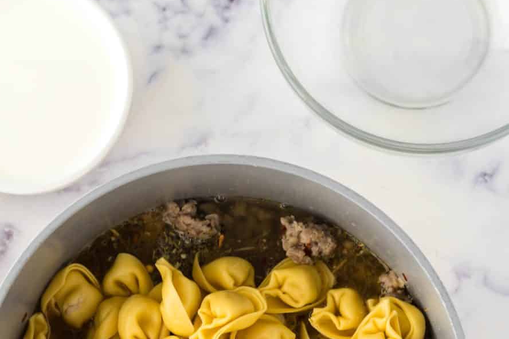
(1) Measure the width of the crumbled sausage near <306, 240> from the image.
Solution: about 2.9 cm
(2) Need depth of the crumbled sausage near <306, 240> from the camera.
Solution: about 74.9 cm
